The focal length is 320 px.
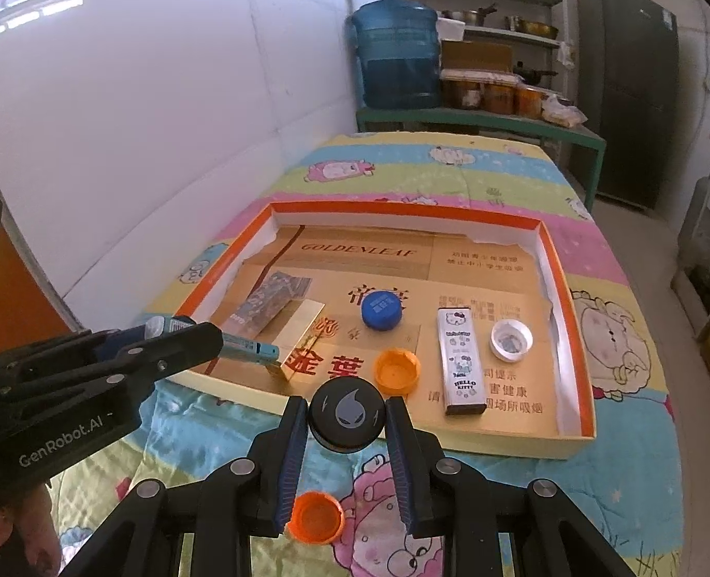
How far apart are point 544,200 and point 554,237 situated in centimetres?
10.6

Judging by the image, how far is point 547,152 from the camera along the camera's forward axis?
1651 millimetres

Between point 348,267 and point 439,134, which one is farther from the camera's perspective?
point 439,134

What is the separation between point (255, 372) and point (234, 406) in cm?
3.1

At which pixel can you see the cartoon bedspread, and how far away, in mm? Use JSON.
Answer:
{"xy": [574, 479], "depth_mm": 130}

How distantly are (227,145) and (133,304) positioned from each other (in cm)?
25.7

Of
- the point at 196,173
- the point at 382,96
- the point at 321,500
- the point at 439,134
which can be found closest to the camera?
the point at 321,500

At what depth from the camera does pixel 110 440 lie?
7.0cm

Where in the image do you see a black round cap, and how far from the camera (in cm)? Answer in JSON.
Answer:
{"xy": [347, 413], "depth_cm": 11.1}

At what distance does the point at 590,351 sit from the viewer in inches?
7.71

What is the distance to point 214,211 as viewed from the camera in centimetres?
39.8

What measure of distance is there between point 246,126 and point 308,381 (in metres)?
0.42

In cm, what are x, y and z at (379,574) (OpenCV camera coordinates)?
(1.3, 14.1, 11.1)

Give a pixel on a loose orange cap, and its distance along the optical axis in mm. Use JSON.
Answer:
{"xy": [314, 518], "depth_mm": 136}

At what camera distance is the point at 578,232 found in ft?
1.05

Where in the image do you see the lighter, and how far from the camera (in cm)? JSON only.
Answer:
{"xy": [250, 349], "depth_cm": 17.5}

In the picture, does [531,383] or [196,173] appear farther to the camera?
[196,173]

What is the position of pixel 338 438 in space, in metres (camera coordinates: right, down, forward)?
(-0.006, 0.053, 0.105)

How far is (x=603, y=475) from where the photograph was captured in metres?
0.13

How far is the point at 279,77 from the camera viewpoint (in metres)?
0.49

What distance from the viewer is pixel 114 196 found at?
0.24 m

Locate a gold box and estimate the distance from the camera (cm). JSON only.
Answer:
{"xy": [305, 337], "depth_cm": 21.6}
